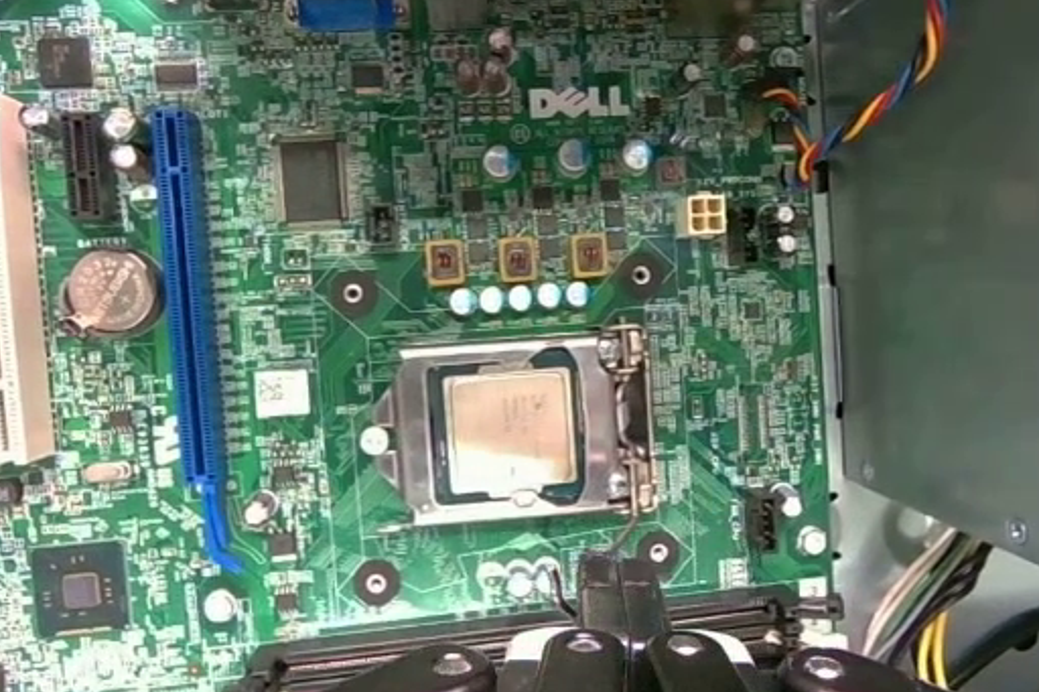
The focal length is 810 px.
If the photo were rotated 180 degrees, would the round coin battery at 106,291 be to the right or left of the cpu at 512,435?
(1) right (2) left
1

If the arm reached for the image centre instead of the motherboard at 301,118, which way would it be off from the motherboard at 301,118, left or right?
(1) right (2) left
1

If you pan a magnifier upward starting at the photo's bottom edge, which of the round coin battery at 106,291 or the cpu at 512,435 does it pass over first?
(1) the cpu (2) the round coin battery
1

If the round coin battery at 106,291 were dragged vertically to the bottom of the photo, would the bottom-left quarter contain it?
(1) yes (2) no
1

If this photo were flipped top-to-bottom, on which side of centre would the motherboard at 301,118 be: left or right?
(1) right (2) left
2

